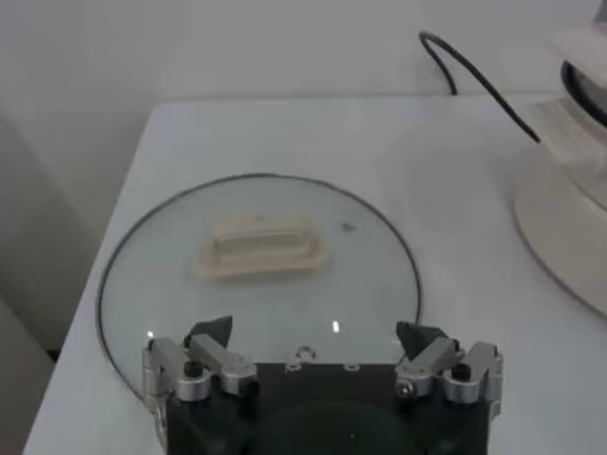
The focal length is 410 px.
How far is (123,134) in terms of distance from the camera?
2.012 feet

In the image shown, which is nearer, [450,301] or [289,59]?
[450,301]

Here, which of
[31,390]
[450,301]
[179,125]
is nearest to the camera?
[450,301]

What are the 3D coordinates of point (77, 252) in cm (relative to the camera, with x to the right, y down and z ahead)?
(-43.8, 4.9, 77.3)

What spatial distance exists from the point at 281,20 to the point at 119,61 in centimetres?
22.5

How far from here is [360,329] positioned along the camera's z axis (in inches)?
12.80

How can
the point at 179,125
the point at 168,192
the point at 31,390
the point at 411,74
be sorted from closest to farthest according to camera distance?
the point at 168,192 → the point at 179,125 → the point at 411,74 → the point at 31,390

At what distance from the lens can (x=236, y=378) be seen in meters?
0.14

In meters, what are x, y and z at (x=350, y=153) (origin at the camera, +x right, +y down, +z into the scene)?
(0.058, -0.091, 0.504)

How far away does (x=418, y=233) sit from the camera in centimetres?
41.2

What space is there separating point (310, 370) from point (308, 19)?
0.49m

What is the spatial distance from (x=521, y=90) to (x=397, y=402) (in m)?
0.65

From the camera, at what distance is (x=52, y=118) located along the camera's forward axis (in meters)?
0.58

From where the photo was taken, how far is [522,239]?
0.41 meters

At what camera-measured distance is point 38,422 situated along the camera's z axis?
26.9 centimetres

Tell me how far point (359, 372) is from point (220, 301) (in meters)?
0.20

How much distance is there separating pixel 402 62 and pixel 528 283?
1.195ft

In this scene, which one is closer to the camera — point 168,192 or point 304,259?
point 304,259

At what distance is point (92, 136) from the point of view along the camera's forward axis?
61.0 centimetres

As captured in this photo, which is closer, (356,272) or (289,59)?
(356,272)

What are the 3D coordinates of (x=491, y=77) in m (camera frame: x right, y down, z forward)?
(0.285, -0.227, 0.620)

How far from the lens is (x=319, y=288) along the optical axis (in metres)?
0.35

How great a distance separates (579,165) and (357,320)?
0.20m
